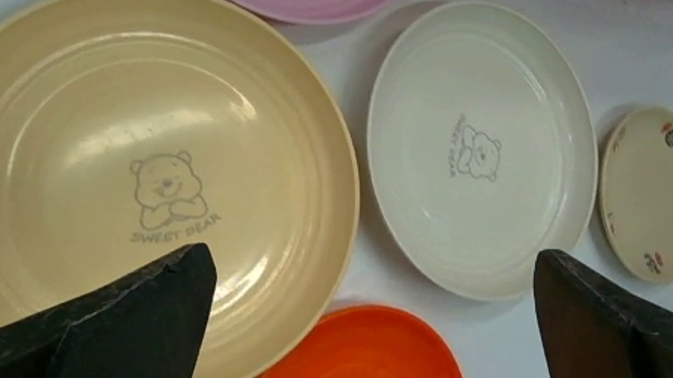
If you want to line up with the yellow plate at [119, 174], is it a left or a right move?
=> Left.
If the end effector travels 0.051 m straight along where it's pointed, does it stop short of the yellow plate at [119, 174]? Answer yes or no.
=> Yes.
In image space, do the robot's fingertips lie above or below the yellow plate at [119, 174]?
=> Below.
